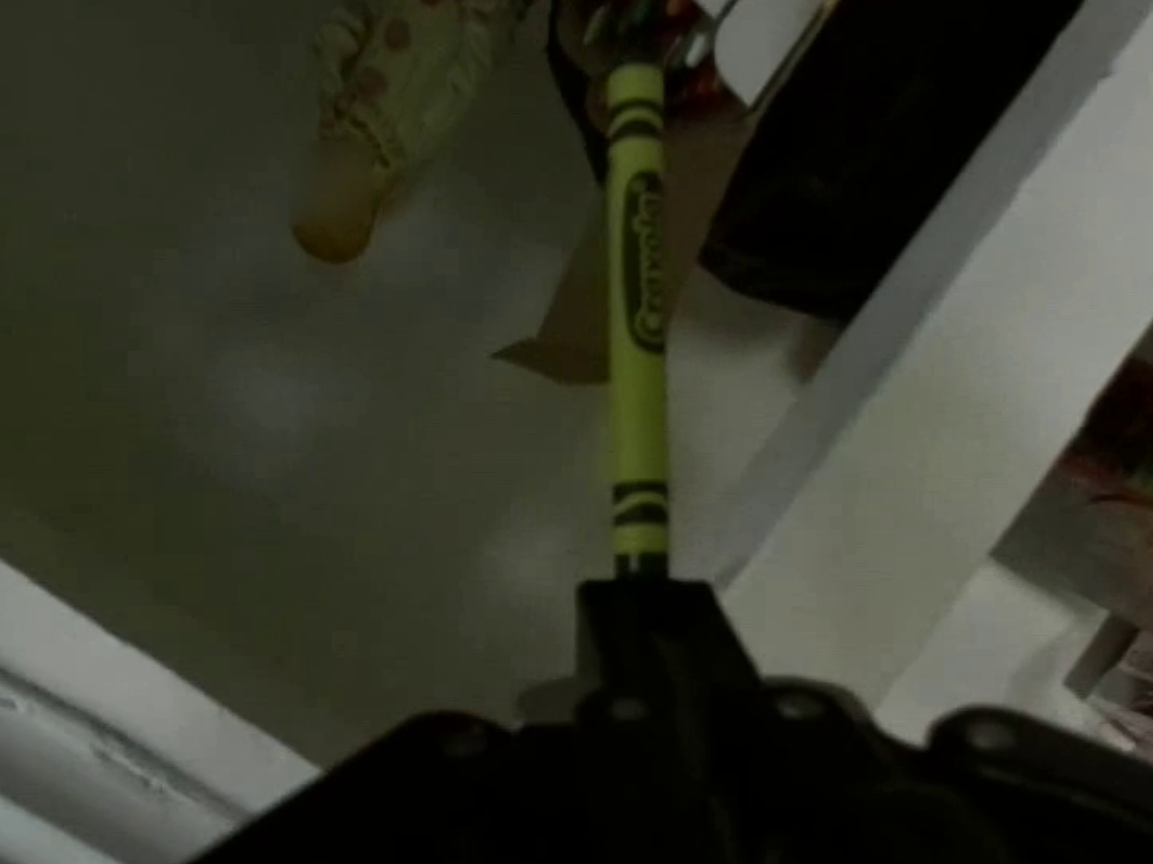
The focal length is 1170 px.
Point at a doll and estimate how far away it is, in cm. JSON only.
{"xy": [409, 58], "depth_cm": 39.6}
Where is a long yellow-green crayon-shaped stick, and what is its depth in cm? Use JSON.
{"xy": [649, 408], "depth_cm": 17.1}
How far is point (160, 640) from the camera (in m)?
0.224
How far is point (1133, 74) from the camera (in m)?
0.235
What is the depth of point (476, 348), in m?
0.650
